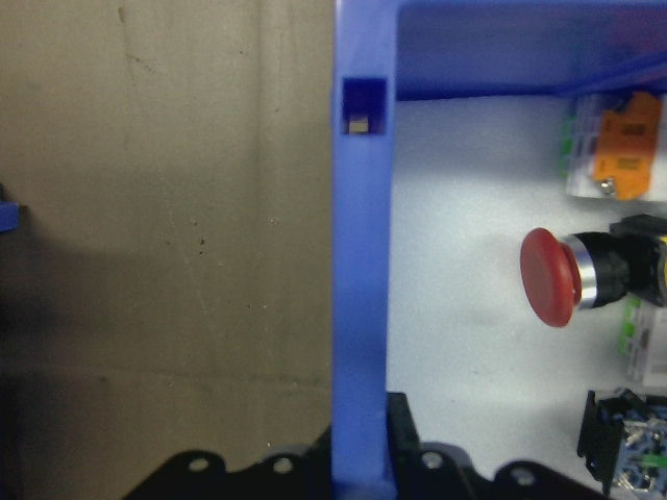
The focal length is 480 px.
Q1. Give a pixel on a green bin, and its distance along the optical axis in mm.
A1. I can't tell, because I don't see any green bin.

Q2. Check the photo: how much farther is the spot at (26,439) than the spot at (562,365)? A rough figure will do. Tell me briefly.
A2. 43 millimeters more distance.

Q3. How far from the camera would you say the switch bin at (360,260) is? A rough figure will do. Tell me briefly.
A3. The depth is 98 millimeters.

